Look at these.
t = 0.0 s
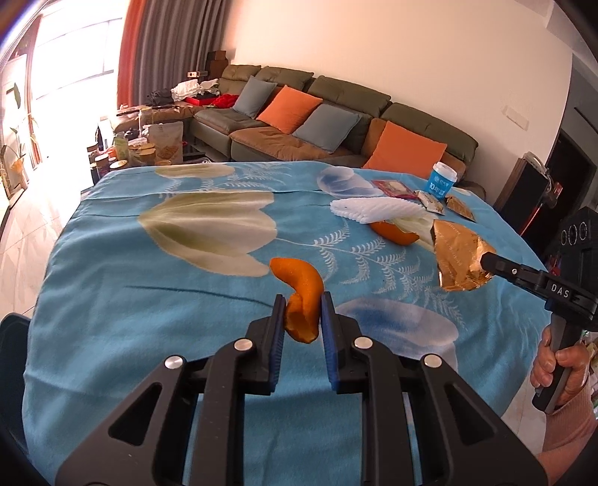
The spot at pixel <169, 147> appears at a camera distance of 81.3 centimeters.
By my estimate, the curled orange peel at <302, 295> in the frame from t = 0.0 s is 11.5 centimeters from the camera.
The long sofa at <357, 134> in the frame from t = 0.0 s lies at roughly 140.6 centimeters from the camera.
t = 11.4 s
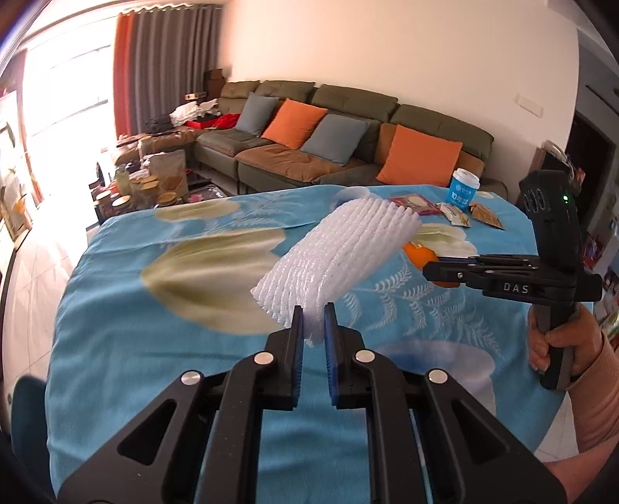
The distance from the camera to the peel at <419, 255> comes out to 21.2 centimeters.
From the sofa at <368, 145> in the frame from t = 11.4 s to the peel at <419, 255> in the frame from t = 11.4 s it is 139.0 centimeters.
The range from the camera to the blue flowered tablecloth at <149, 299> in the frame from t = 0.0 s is 14.1 centimeters.
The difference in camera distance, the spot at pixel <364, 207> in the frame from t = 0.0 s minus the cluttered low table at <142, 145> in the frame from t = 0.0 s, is -47.2 centimeters.
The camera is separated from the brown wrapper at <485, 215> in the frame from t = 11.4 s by 39.2 centimeters.
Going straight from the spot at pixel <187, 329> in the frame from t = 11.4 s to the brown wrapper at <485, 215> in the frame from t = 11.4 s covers 53.2 centimeters.
